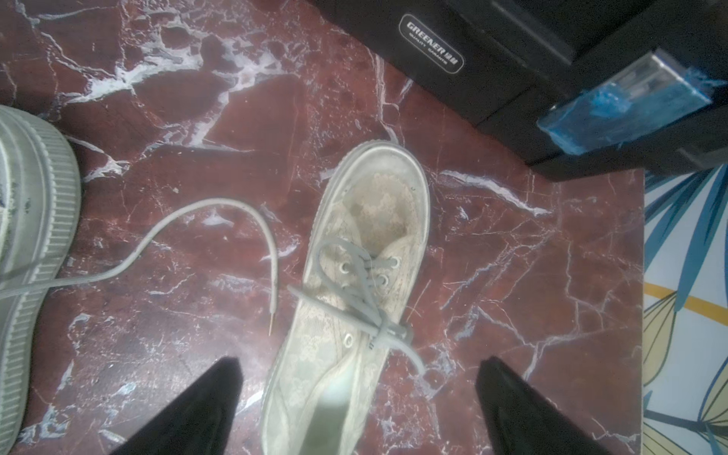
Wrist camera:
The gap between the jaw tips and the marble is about 9.9 inches.
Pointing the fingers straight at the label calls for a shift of 1.8 inches right and 4.9 inches up.
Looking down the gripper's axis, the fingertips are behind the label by 7.3 inches.
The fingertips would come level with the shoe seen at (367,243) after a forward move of 4.2 inches.
